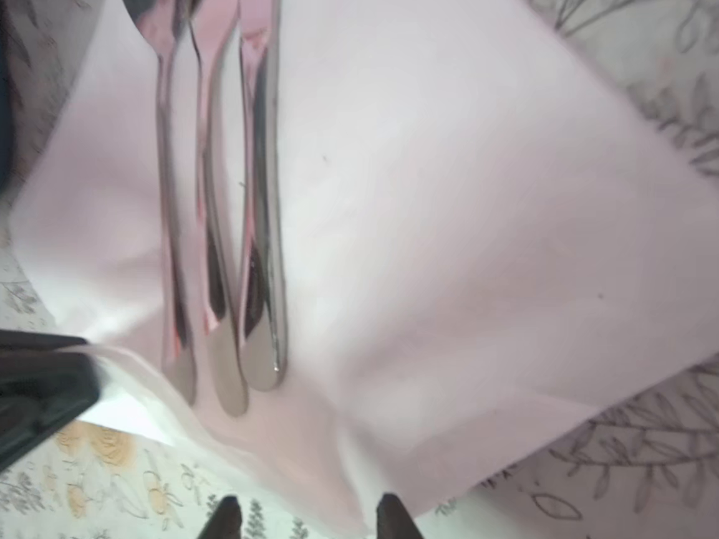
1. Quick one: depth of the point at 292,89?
around 118 mm
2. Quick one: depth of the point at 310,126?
around 116 mm
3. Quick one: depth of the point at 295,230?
around 120 mm
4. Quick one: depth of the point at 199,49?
around 132 mm
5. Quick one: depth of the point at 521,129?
around 94 mm
